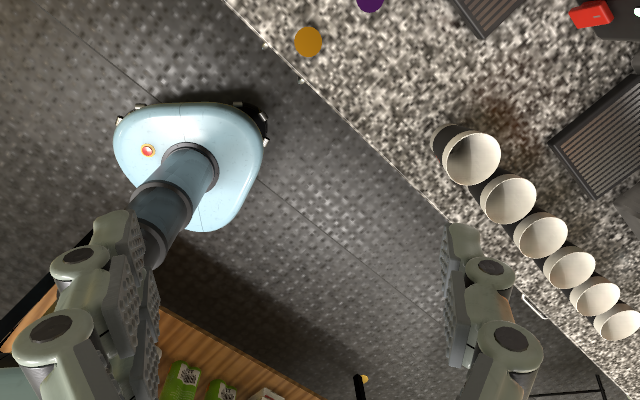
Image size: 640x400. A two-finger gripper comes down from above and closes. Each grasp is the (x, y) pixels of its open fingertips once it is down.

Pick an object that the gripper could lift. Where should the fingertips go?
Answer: [[429, 162], [470, 117]]

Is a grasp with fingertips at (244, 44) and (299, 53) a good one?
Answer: No

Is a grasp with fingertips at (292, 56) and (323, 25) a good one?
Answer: Yes

